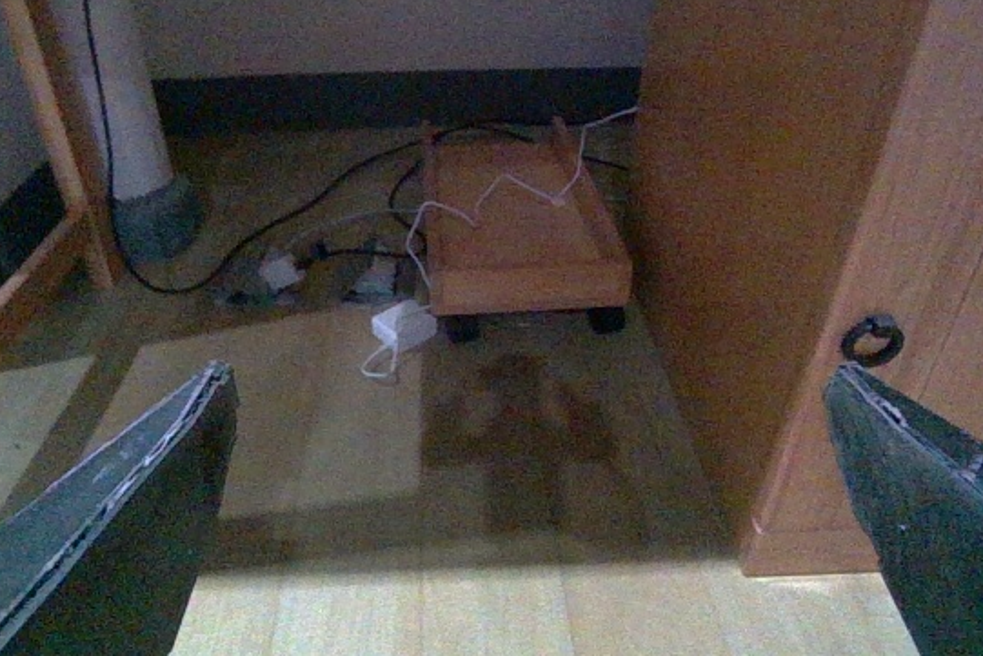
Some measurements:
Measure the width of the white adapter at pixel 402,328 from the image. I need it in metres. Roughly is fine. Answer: about 0.07 metres
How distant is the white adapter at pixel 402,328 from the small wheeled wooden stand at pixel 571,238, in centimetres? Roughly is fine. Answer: about 29 centimetres
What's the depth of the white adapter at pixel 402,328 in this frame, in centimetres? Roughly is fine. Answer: about 94 centimetres
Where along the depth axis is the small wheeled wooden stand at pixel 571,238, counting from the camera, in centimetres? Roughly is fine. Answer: about 106 centimetres
